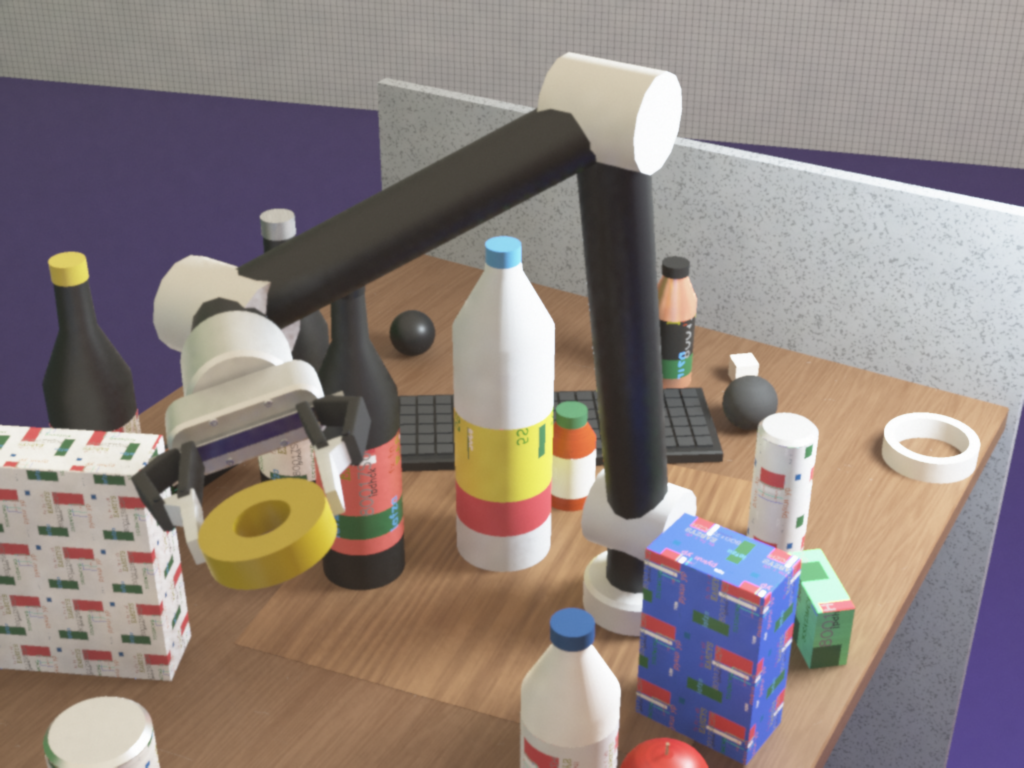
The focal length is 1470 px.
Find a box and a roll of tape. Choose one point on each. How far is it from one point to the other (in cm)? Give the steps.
Box: pixel (716, 635), depth ≈ 110.6 cm
Roll of tape: pixel (929, 465), depth ≈ 147.0 cm
Gap in the image plane ≈ 28.4 cm
Depth gap = 147.0 - 110.6 = 36.4 cm
Total distance = √(gap in the image plane² + depth gap²) = √(28.4² + 36.4²) = 46.2 cm
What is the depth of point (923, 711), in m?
1.85
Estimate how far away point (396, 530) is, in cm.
131.9
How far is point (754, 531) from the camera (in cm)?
136.2
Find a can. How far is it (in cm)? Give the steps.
Pixel: (782, 481)
Opposite edges: (753, 478), (810, 485)
Apparent size = √((810 - 753)² + (485 - 478)²) = 57 px
True size ≈ 5.0 cm
Distance from the camera = focal length · true size / apparent size = 1470 · 5.0 / 57 = 128.9 cm
